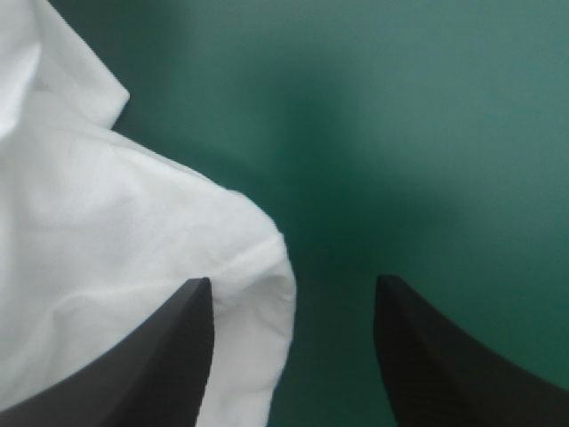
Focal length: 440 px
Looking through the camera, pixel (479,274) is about 14 cm away.
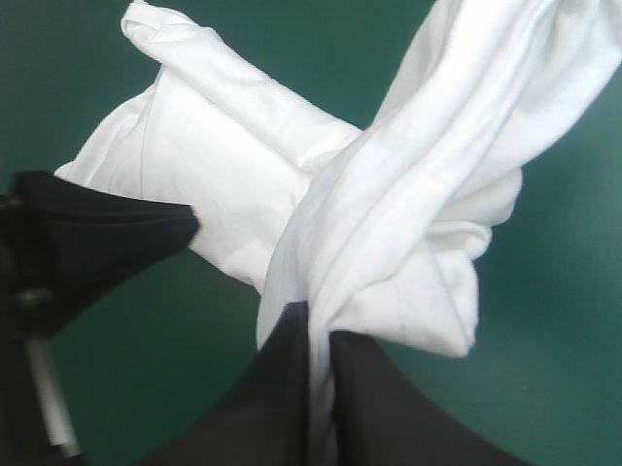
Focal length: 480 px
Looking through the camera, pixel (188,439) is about 7 cm away.
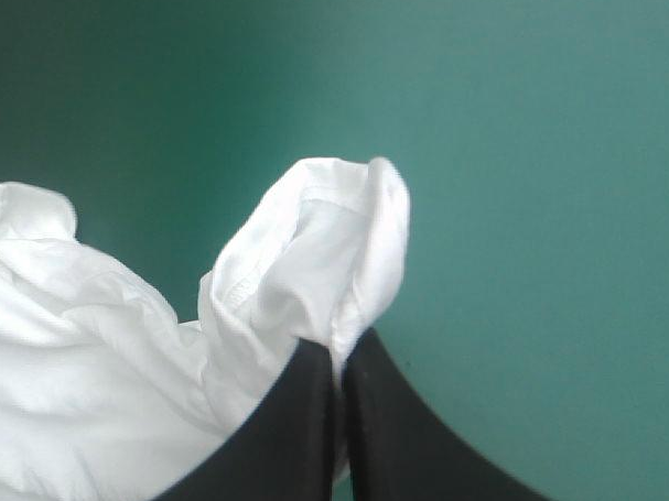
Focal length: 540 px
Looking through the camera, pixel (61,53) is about 52 cm away.
